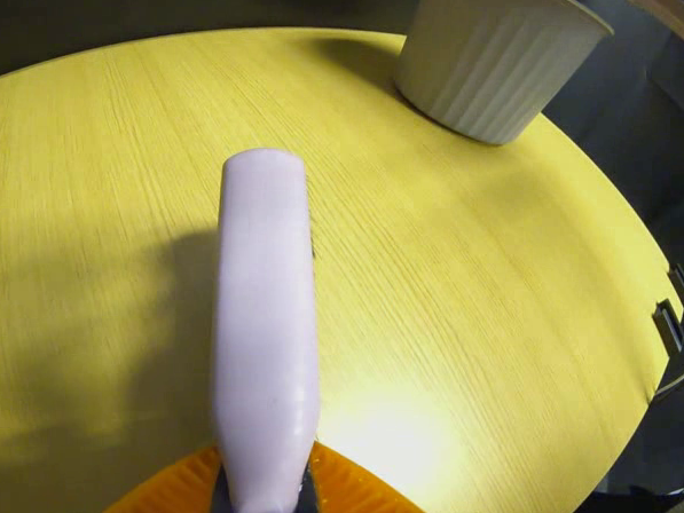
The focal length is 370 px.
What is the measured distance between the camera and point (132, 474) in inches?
4.67

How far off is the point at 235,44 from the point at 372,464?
438 millimetres

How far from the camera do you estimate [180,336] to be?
16.3 centimetres

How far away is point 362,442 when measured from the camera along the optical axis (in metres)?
0.164

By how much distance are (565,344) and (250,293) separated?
0.264 meters

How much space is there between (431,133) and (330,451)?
1.036ft

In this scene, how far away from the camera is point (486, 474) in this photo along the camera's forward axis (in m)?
0.175

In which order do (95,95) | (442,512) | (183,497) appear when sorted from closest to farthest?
(183,497), (442,512), (95,95)

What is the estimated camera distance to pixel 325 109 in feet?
0.967

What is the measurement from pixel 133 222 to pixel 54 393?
118 mm

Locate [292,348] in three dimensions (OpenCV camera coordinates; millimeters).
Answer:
(-13, 29, 98)

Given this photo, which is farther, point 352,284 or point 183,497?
point 352,284

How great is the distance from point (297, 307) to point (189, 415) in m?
0.096

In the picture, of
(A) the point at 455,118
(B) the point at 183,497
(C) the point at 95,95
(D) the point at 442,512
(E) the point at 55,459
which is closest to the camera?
(B) the point at 183,497

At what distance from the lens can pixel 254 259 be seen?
0.108 metres

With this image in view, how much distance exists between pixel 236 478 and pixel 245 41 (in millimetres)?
435

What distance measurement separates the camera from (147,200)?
0.643ft

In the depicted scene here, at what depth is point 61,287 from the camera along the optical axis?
0.153m

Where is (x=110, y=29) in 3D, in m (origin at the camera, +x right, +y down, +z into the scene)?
(-0.217, -0.278, 0.252)

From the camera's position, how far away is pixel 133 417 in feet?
0.441

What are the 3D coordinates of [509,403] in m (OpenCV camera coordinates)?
(0.115, 0.104, 0.205)

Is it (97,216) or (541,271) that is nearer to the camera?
(97,216)

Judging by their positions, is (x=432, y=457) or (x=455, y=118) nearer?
(x=432, y=457)
